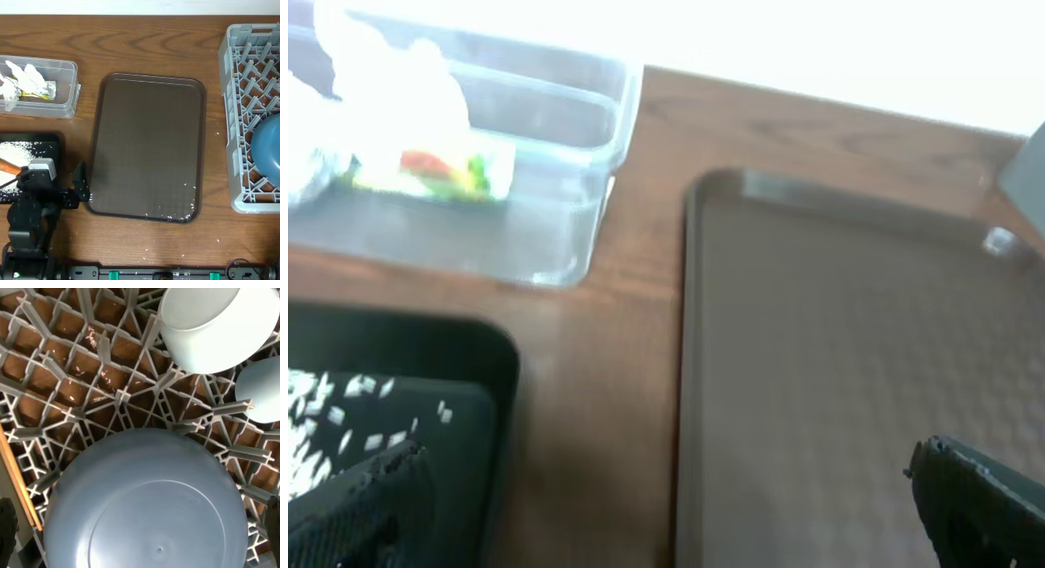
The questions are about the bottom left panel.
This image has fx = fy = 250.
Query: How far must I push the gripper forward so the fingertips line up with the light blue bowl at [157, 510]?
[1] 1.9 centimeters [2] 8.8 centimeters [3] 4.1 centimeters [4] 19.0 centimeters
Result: 2
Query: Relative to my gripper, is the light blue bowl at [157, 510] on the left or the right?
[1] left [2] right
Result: 2
